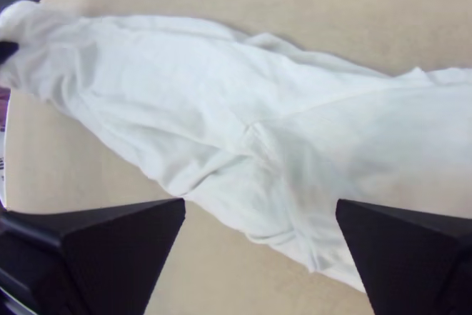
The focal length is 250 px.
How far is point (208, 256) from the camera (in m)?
0.197
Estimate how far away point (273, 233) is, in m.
0.160
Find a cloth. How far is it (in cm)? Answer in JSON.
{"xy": [270, 129], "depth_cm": 15.7}
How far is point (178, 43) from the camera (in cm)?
17.3
